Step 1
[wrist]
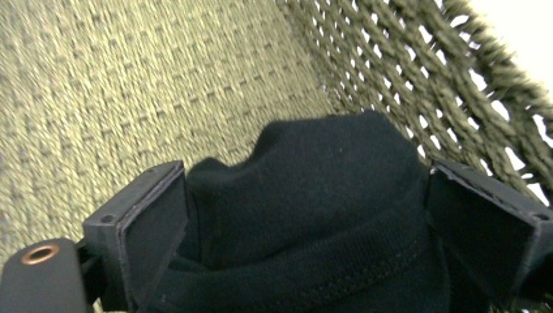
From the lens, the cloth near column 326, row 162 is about 0.089 m away.
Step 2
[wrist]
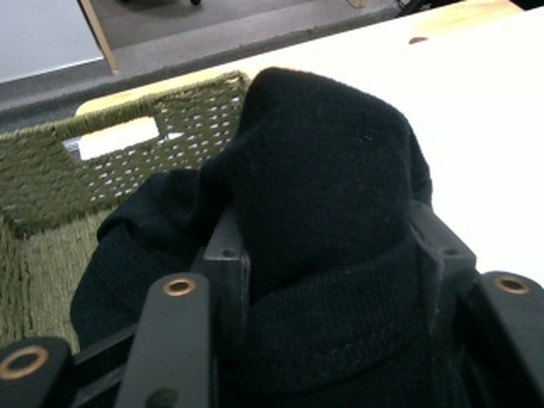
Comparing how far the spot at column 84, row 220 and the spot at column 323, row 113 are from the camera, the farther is the spot at column 84, row 220.
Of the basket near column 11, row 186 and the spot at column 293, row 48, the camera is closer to the basket near column 11, row 186.
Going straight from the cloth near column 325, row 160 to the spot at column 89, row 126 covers 0.298 m.
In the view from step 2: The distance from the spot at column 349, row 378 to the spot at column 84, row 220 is 0.376 m.
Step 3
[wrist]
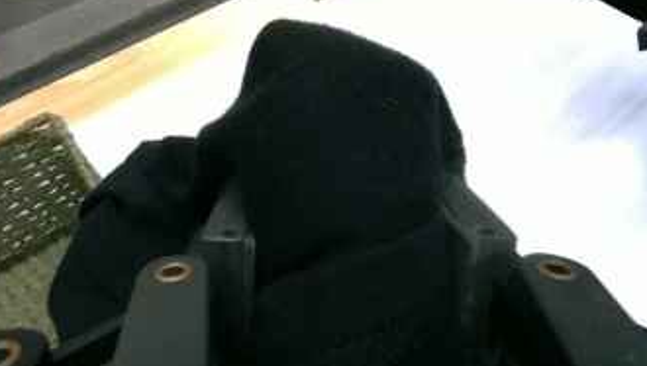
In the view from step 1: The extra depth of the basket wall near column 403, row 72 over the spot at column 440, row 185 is 0.046 m.
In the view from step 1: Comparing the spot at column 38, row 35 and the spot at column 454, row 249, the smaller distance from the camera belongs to the spot at column 454, row 249.
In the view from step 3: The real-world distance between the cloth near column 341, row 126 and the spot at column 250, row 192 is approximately 0.023 m.
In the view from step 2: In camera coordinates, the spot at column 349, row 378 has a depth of 0.074 m.
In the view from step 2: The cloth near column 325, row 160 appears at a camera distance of 0.087 m.
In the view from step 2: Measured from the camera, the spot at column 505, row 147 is 0.458 m away.
